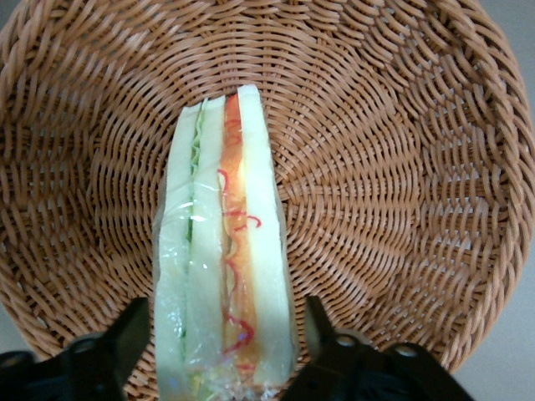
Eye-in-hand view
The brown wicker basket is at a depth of 19.6 centimetres.
